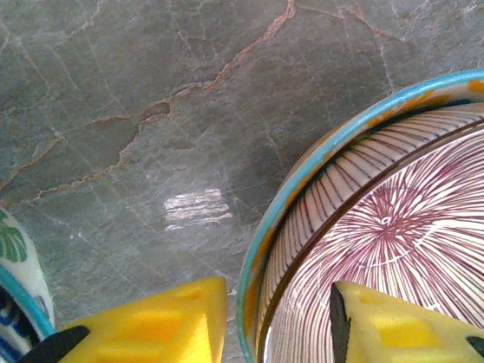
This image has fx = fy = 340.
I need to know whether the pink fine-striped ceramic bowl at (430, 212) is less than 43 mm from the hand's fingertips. No
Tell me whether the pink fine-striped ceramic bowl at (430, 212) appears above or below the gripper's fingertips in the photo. Above
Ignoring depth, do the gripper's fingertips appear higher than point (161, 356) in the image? Yes
